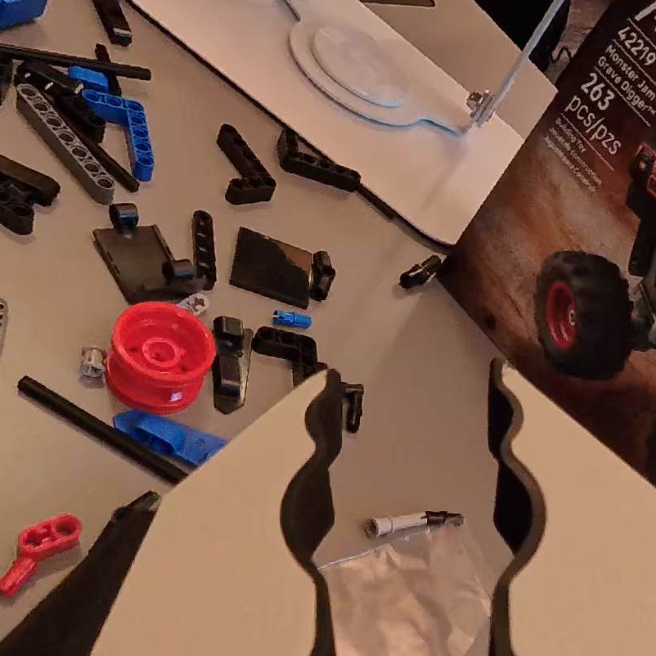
Which is at less depth: pixel (646, 422) or pixel (253, 551)? Format: JSON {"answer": "pixel (253, 551)"}
If I'm looking through this camera, how far away is pixel (181, 24) in mm? Format: JSON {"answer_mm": 371}
I want to know how far pixel (97, 536) is from the camera. In mm, please. Format: JSON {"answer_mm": 185}
From the camera, how far is pixel (285, 137) in mm? Format: JSON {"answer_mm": 337}
I'd like the distance from the camera to pixel (457, 448). In mm, please. Format: JSON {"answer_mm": 264}
How far would I have to move to get from pixel (97, 536) to pixel (646, 422) in a straight line in mm? Format: JSON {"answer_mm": 217}
Depth estimate for pixel (136, 214), please. In mm, please. Format: JSON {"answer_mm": 263}
